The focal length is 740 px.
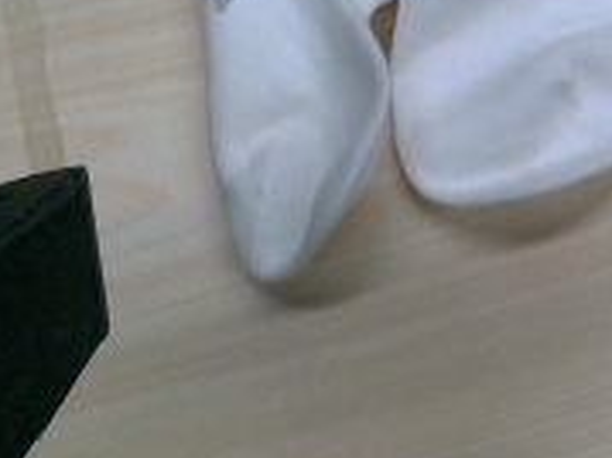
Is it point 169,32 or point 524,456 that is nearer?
point 524,456

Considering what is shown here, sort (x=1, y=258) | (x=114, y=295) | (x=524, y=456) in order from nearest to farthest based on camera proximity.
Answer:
1. (x=1, y=258)
2. (x=524, y=456)
3. (x=114, y=295)

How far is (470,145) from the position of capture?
0.197 metres

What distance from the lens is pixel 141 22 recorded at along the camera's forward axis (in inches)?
8.50

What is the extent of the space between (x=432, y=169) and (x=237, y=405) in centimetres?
7.8

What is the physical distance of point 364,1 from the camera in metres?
0.210

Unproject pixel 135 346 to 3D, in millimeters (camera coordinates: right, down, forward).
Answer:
(-42, 29, 195)

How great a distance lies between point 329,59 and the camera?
0.203 m

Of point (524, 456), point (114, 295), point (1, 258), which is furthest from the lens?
point (114, 295)

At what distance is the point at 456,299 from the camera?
7.43 inches

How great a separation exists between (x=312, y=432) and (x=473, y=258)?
0.059 meters

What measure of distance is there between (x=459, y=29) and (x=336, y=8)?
3.6 centimetres

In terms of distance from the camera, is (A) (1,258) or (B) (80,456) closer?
(A) (1,258)

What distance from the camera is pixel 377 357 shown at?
18.8 cm

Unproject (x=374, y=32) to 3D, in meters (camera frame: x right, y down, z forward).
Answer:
(0.020, -0.056, 0.210)

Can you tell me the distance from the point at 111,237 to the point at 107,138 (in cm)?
2.8

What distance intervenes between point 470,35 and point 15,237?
0.156 m

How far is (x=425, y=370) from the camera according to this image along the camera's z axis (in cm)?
18.5

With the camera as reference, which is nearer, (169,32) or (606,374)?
(606,374)

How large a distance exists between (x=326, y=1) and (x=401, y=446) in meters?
0.118

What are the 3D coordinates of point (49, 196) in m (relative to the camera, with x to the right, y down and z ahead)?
(-0.028, -0.004, 0.089)

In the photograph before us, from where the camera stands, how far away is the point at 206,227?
200 mm

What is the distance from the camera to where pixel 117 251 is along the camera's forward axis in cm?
20.2
